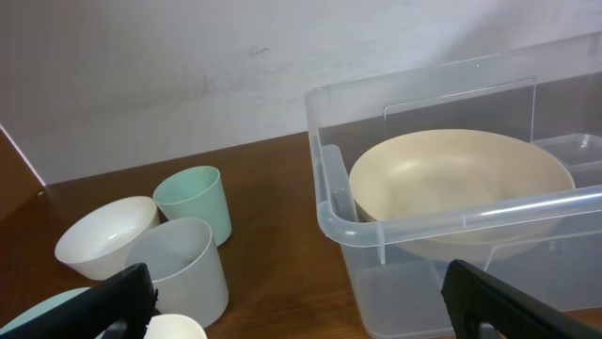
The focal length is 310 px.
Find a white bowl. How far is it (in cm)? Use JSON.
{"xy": [95, 244], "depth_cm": 39.7}
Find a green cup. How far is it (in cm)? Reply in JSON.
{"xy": [186, 186], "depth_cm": 37.5}
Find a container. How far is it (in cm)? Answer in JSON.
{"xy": [521, 93], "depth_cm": 38.9}
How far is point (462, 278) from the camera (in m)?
0.087
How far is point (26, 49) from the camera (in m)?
0.524
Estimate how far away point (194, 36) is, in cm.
52.8
